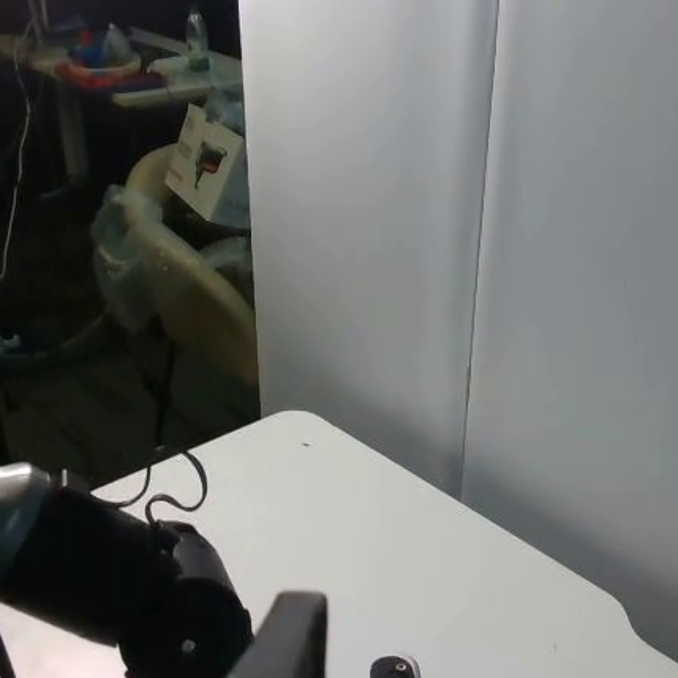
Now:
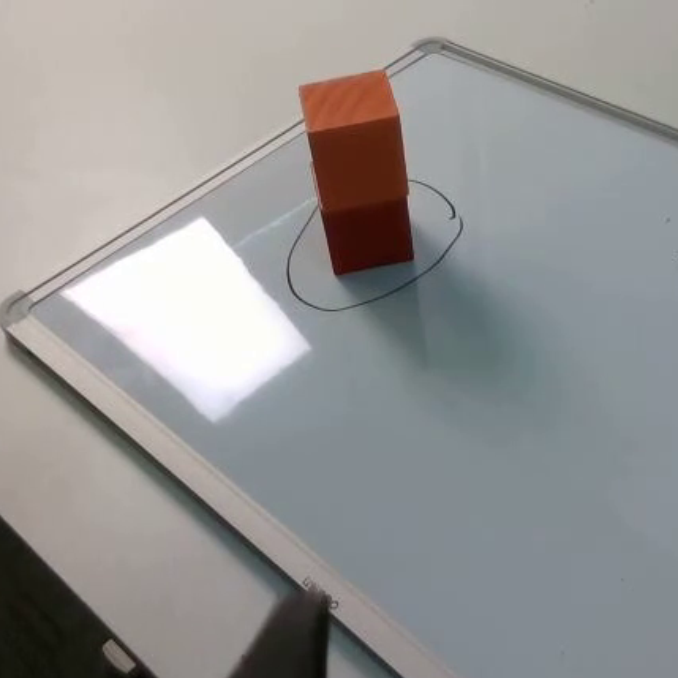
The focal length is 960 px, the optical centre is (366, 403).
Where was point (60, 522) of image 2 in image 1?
out of view
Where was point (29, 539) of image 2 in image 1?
out of view
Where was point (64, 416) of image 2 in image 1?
out of view
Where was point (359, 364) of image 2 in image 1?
out of view
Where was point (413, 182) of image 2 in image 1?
out of view
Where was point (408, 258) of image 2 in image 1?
out of view
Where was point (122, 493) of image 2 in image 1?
out of view
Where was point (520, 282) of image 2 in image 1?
out of view
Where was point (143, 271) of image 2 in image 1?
out of view
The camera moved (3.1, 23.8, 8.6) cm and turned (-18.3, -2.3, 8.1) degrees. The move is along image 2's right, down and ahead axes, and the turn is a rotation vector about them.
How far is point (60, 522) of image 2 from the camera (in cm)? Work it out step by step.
In image 1: out of view, so can't triangulate
Depth by eye ~ 47.7 cm
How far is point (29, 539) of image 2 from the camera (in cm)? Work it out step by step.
In image 1: out of view, so can't triangulate
Depth by eye ~ 47.2 cm
